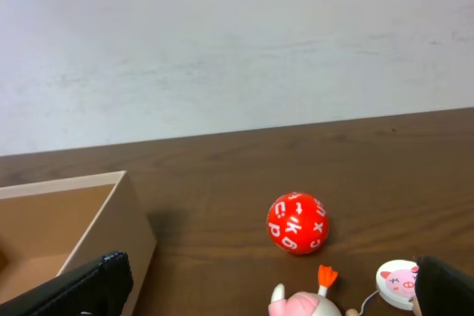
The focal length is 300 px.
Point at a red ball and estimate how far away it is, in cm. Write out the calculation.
Pixel: (297, 218)
Endpoints: (268, 222), (328, 222)
Size in pixels = 328 − 268 = 60 px
Physical size ≈ 5.8 cm
Depth = focal length × physical size / size in pixels = 300 × 5.8 / 60 = 29.0 cm
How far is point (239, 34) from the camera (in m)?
0.528
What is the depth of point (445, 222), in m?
0.331
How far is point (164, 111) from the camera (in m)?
0.604
